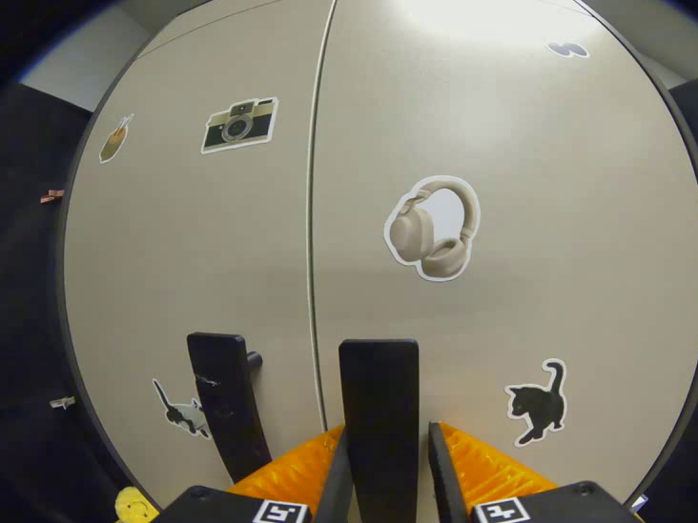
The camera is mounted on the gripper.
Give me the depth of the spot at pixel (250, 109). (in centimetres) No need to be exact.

16 centimetres

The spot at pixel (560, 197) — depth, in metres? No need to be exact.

0.12 metres

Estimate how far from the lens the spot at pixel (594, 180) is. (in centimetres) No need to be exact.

12 centimetres

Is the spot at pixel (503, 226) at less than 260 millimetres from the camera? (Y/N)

Y

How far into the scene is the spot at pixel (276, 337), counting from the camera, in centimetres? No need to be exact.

15 centimetres

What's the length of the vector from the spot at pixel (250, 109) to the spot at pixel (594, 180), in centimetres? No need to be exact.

21 centimetres

